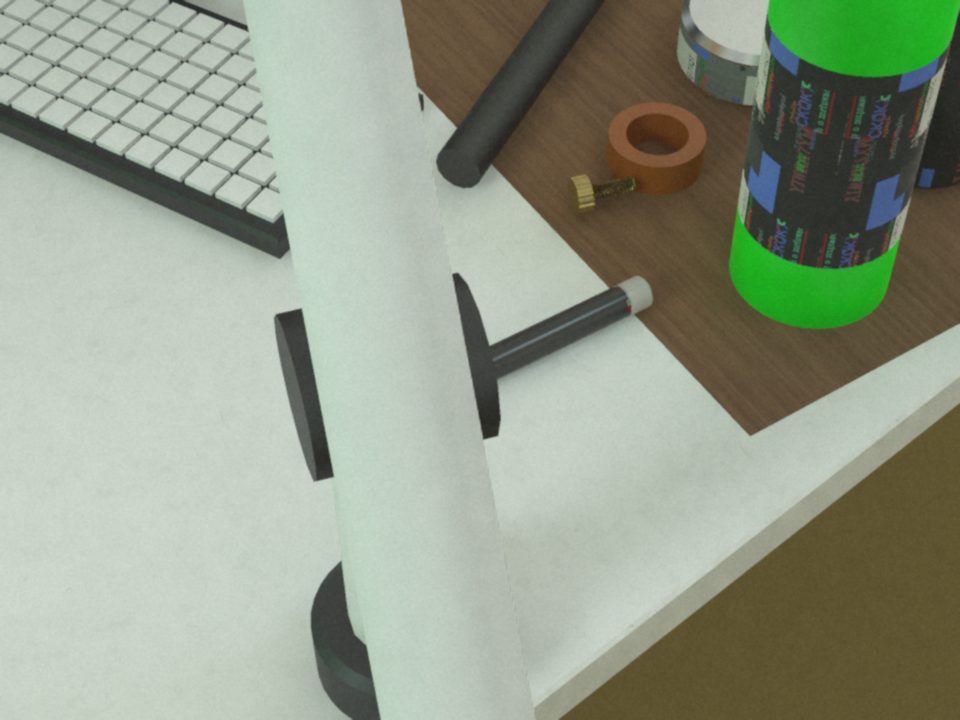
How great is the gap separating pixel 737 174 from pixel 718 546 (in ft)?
0.76

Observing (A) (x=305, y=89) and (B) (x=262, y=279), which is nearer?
(A) (x=305, y=89)

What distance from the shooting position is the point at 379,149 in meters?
0.43

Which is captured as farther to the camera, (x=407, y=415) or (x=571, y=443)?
(x=571, y=443)

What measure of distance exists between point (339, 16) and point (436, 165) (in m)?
0.42

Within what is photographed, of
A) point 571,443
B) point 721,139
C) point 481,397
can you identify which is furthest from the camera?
point 721,139

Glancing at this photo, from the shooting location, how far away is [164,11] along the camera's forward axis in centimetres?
90.8

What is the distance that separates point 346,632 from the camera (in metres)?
0.62

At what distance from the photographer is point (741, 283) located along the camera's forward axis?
0.78m

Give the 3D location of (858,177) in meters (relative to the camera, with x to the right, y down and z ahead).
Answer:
(0.161, -0.078, 0.700)

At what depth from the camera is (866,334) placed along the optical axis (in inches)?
30.28

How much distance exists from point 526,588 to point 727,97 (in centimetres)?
32.2

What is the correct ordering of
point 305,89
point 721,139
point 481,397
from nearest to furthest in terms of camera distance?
point 305,89 < point 481,397 < point 721,139

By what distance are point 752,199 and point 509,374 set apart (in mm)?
135

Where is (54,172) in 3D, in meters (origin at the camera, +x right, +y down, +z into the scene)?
(-0.219, -0.096, 0.847)

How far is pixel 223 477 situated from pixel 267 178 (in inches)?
6.83

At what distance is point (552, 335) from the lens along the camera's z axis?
2.466ft

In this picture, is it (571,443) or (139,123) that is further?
(139,123)

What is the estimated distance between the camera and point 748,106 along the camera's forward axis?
0.87m

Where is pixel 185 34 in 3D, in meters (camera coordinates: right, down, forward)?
(-0.160, -0.177, 0.894)

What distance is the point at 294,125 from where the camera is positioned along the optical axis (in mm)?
437

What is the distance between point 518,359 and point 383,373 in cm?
31.4

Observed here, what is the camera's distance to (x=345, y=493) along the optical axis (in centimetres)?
44.7
